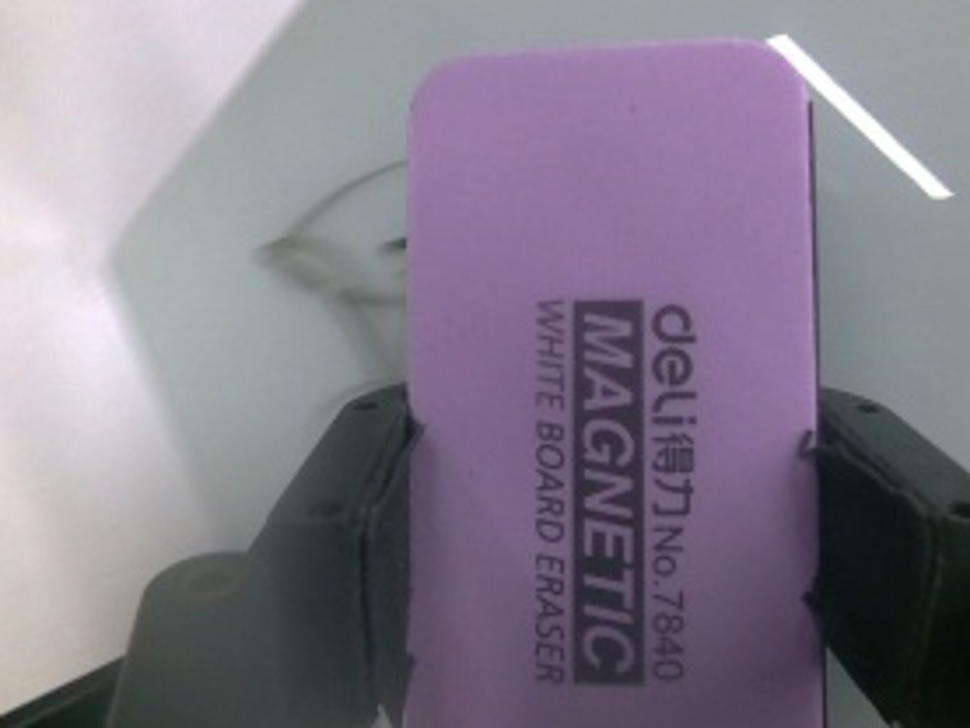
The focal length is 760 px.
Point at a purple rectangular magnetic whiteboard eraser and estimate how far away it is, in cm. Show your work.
Pixel: (618, 652)
Endpoints: (425, 428), (810, 428)
Size in the image = 810 - 425 = 385 px
True size ≈ 4.0 cm
Depth = focal length · true size / size in the image = 760 · 4.0 / 385 = 7.9 cm
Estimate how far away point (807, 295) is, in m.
0.078
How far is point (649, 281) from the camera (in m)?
0.080
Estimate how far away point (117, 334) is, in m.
0.188
